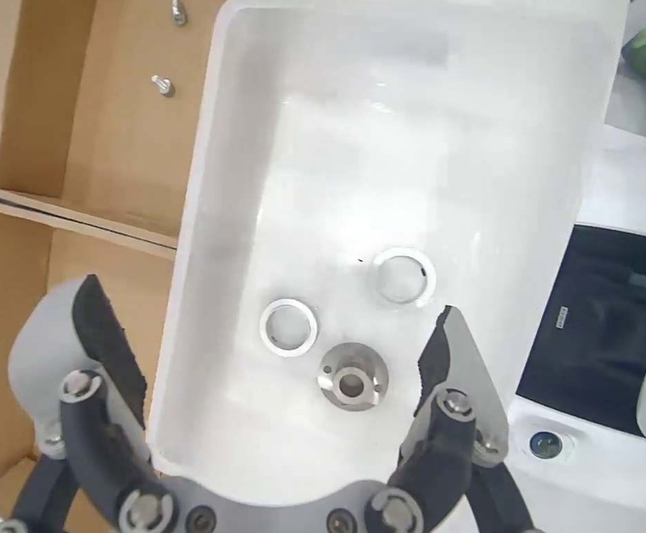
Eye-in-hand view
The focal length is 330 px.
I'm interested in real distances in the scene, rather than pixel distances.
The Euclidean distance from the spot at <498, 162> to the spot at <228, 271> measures 21.6 cm.
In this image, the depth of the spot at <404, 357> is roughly 27.1 cm.
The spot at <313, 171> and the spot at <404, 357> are 16.6 cm apart.
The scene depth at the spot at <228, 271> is 26.2 cm.
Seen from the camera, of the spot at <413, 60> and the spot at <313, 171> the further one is the spot at <313, 171>.
